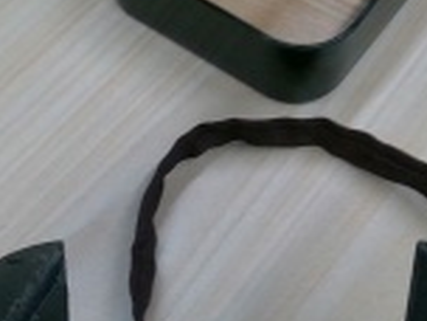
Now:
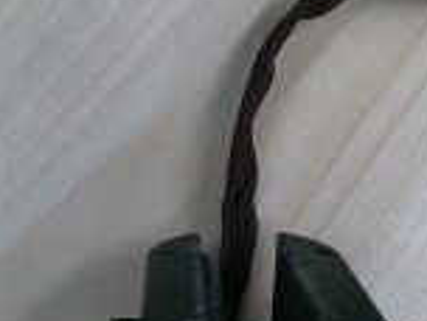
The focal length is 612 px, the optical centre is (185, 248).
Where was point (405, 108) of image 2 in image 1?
[247, 207]
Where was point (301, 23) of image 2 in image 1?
[185, 160]
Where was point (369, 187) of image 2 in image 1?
[225, 251]
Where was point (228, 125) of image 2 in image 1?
[143, 217]
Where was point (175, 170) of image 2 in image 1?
[110, 241]
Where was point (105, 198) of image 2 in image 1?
[68, 257]
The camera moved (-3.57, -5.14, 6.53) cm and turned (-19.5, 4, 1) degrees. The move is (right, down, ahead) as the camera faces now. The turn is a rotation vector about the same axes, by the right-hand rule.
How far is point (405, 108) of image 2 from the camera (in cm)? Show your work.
In image 1: (247, 207)
Lens distortion: small
With the camera's turn undone = (247, 207) rotated by (19.5, -4, -1) degrees = (204, -16)
Disparity in x = 204 - 405 = -201 px
Pixels from centre = 204 - 185 = 19 px
Depth = (focal length × move right - pixels from centre × move ahead) / disparity = (612 × (-3.57) - 19 × 6.53) / (-201) = (-2184.84 - 124.07) / (-201) = -2308.91 / (-201) = 11.5 cm
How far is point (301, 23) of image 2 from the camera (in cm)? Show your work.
In image 1: (185, 160)
Lens distortion: small
With the camera's turn undone = (185, 160) rotated by (19.5, -4, -1) degrees = (136, -73)
Disparity in x = 136 - 301 = -165 px
Pixels from centre = 136 - 185 = -49 px
Depth = (focal length × move right - pixels from centre × move ahead) / disparity = (612 × (-3.57) - (-49) × 6.53) / (-165) = (-2184.84 - (-319.97)) / (-165) = -1864.87 / (-165) = 11.3 cm
